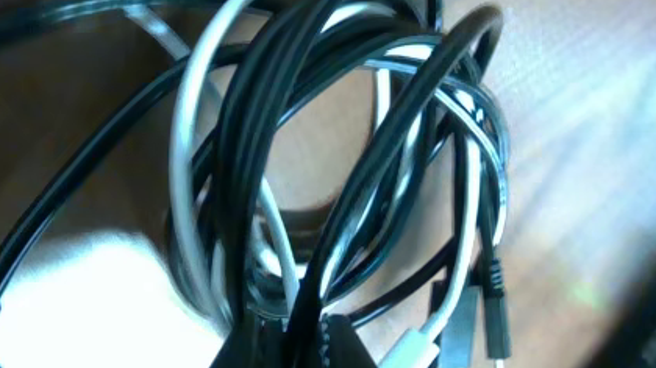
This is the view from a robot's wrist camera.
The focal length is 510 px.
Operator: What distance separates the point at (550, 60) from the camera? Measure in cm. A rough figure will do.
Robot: 19 cm
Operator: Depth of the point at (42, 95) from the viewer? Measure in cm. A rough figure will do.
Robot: 8 cm
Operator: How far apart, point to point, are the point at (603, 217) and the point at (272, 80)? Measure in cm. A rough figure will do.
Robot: 26 cm
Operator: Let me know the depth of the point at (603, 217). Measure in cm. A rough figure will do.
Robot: 29 cm
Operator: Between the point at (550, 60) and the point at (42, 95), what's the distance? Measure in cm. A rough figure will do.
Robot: 17 cm
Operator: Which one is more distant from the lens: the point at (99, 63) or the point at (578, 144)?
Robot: the point at (578, 144)
